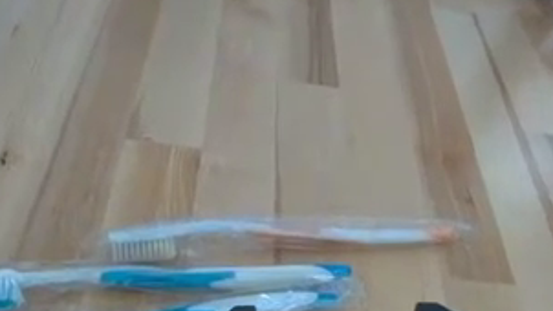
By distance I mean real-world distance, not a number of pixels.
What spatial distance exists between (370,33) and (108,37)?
20.0 centimetres

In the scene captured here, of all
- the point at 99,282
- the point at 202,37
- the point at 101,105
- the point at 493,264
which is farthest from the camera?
the point at 202,37

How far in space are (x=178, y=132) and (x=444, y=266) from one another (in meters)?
0.170

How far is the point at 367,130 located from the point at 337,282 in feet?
0.434

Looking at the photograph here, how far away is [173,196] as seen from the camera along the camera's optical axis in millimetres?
319

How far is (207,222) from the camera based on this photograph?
296 mm

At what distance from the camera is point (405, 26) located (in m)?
0.497

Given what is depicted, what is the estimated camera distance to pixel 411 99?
0.424 metres

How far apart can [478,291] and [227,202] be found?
14.2 cm

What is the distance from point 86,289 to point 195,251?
0.053m

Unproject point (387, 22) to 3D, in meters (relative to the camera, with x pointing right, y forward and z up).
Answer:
(0.091, 0.496, 0.108)

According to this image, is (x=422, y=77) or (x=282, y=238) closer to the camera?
(x=282, y=238)

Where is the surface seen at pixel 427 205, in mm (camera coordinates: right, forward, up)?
(89, 349, -30)

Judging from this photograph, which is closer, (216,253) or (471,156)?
(216,253)

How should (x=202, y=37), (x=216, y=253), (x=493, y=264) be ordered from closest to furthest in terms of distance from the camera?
(x=216, y=253), (x=493, y=264), (x=202, y=37)

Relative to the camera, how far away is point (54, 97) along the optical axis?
0.359 meters

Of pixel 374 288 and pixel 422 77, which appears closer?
pixel 374 288

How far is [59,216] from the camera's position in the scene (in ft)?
0.969

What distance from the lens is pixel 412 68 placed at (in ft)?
1.485

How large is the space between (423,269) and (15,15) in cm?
31.4

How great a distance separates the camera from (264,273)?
0.279m

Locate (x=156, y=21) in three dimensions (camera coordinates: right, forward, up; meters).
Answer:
(-0.086, 0.437, 0.095)

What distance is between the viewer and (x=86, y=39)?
0.406 metres
